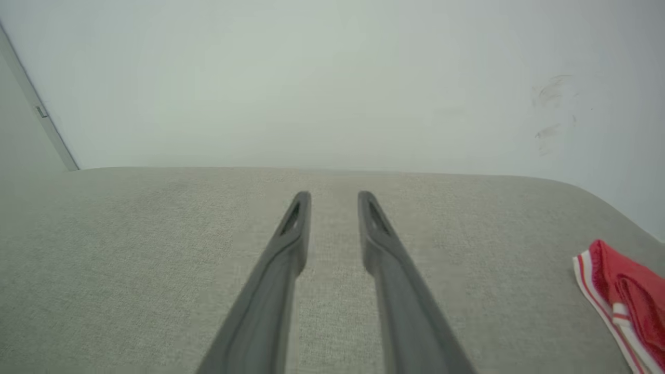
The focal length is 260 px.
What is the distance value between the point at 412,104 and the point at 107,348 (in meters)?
0.620

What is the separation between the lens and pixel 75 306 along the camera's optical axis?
23.4cm

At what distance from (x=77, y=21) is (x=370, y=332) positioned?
95.3 centimetres

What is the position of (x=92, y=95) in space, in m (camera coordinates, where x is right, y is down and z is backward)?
(-0.690, -0.261, -0.712)

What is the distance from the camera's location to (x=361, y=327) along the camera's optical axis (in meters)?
0.207

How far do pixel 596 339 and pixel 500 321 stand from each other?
2.91 inches

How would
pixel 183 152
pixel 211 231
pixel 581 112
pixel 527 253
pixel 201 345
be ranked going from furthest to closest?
pixel 183 152
pixel 581 112
pixel 211 231
pixel 527 253
pixel 201 345

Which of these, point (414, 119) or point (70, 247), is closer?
point (70, 247)

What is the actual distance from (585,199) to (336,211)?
1.256ft

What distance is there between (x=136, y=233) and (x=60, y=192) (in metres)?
0.293

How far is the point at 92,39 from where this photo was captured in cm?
62.6

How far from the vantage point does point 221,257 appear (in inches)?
10.99

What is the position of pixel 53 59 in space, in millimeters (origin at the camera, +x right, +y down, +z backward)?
(-785, -356, -674)

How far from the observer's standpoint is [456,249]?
0.277 meters

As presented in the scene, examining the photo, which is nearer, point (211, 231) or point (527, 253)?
point (527, 253)

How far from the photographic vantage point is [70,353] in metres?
0.198

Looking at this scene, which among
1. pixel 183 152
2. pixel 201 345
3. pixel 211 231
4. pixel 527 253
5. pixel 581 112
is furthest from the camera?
pixel 183 152

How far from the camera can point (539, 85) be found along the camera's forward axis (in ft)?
1.706

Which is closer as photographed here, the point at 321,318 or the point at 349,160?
the point at 321,318

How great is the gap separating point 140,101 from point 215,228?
1.977ft

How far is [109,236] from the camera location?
32.2 centimetres

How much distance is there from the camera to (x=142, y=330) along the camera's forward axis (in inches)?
8.38

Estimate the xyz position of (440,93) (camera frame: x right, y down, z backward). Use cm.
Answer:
(24.2, -20.3, -56.0)
